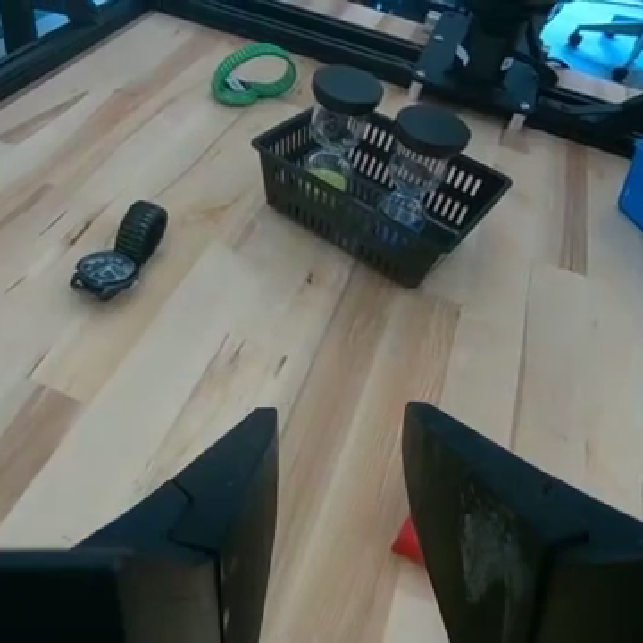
In a list sorted by increasing x-coordinate, would an object exactly at the image centre come before or after the watch at (108, 268)?
after
Would a gripper entering from the left border of the photo reach the watch at (108, 268) sooner than one entering from the right border?
yes
